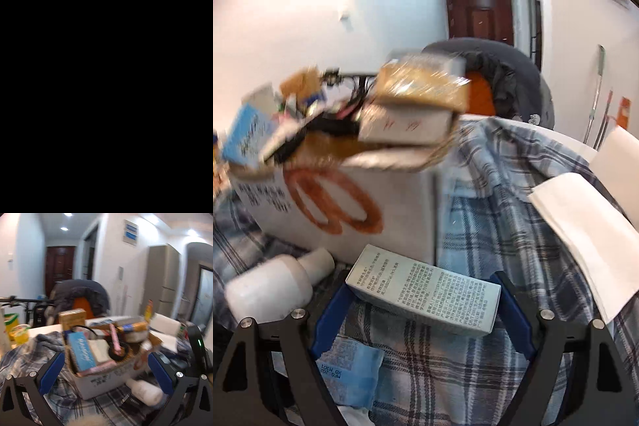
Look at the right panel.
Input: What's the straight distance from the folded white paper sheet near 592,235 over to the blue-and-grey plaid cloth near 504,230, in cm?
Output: Approximately 7.9 centimetres
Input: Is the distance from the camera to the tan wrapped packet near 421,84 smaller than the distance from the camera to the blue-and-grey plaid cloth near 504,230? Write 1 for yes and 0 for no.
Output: 1
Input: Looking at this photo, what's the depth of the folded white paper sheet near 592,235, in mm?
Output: Approximately 120 millimetres
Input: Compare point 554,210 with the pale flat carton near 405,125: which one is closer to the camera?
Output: The pale flat carton near 405,125
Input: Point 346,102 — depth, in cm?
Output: Approximately 17.3 centimetres
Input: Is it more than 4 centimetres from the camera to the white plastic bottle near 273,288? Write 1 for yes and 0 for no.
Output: 1
